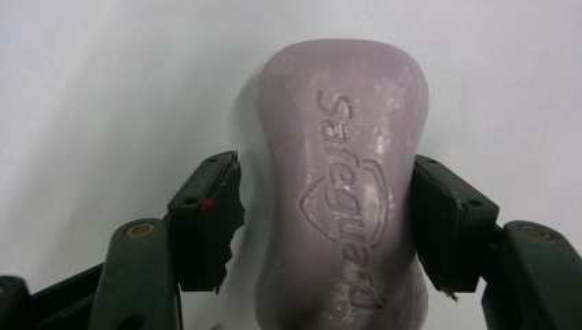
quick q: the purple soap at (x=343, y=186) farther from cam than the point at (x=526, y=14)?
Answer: no
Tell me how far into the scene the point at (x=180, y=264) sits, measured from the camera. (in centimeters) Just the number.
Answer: 6.9
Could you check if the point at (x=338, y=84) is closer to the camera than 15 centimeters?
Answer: yes
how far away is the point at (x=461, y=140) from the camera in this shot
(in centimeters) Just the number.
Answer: 10.8
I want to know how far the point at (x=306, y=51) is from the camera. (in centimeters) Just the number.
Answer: 7.3
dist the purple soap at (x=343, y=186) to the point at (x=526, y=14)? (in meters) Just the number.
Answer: 0.104
